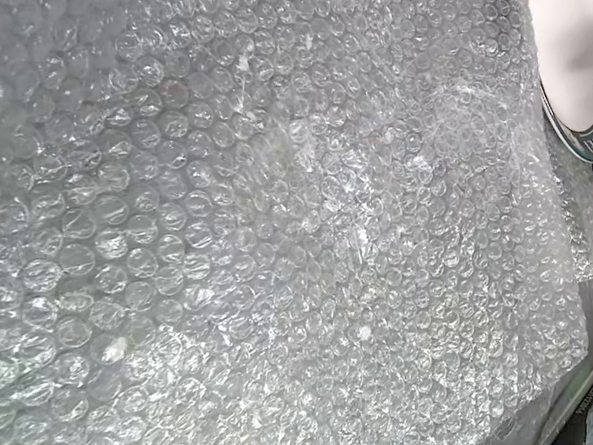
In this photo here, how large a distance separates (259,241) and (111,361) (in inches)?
2.60

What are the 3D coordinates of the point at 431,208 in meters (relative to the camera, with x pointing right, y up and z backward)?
(0.077, 0.007, -0.296)

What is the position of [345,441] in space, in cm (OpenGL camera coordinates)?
(2.4, -9.6, -25.3)

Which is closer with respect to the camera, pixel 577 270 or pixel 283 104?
pixel 283 104

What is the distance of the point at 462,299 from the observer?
309 mm

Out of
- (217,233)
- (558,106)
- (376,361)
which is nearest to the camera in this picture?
(217,233)

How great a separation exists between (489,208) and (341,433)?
16.5 centimetres

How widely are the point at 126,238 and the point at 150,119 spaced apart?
40 mm

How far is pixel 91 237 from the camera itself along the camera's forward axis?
0.654ft

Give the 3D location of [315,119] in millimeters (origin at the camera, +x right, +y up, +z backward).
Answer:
(11, 44, -254)

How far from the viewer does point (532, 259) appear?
361 millimetres

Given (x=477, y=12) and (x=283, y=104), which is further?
(x=477, y=12)

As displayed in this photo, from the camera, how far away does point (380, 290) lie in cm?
27.0

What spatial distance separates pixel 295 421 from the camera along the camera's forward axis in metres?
0.24

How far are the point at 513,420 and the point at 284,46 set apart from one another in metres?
0.27

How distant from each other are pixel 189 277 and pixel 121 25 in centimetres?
8.5

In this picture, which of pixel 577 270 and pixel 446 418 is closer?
pixel 446 418

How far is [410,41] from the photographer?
295 millimetres

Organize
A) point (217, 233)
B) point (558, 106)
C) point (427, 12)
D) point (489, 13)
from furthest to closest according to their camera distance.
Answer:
point (558, 106) > point (489, 13) > point (427, 12) > point (217, 233)

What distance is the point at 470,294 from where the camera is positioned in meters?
0.31

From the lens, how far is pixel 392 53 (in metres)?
0.29

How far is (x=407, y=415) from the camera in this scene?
0.909 feet

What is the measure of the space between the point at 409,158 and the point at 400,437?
139mm
